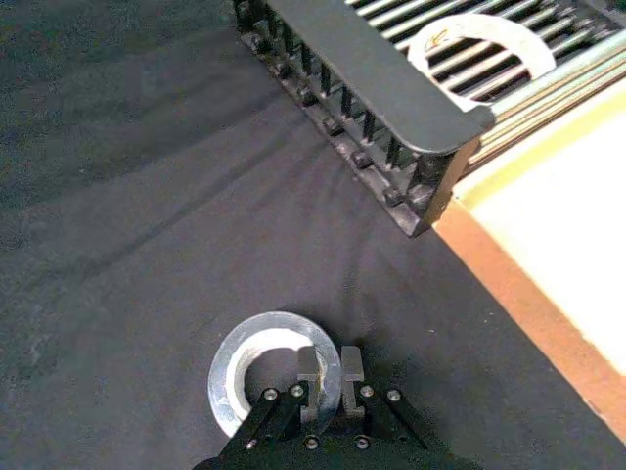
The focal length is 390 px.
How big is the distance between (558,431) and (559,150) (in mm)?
165

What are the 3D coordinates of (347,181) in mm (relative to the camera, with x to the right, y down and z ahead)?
(20, -37, 242)

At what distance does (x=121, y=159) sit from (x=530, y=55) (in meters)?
0.286

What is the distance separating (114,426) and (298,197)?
15.6cm

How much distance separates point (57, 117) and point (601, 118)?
1.215 ft

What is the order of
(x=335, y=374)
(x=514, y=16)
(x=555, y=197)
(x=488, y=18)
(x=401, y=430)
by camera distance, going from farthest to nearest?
(x=514, y=16) > (x=488, y=18) > (x=555, y=197) > (x=335, y=374) > (x=401, y=430)

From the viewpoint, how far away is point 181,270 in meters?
0.220

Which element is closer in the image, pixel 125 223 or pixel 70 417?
pixel 70 417

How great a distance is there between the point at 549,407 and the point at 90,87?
359mm

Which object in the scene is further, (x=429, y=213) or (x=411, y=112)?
(x=429, y=213)

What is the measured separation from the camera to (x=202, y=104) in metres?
0.277

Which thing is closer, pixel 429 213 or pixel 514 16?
pixel 429 213

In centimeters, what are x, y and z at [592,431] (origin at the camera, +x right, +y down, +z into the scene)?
(12.8, 8.8, 17.7)

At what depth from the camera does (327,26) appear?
176 millimetres

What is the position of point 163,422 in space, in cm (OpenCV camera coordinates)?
(-7.4, 8.8, 18.6)

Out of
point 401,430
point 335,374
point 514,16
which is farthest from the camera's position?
point 514,16

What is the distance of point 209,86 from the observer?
28.4 cm

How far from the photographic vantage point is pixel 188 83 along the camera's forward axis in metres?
0.286

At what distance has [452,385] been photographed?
188 millimetres

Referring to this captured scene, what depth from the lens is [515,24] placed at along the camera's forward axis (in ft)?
0.861

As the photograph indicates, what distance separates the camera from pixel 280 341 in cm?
19.2

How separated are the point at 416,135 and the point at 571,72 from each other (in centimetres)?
9.0

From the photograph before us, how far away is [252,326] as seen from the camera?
0.611ft
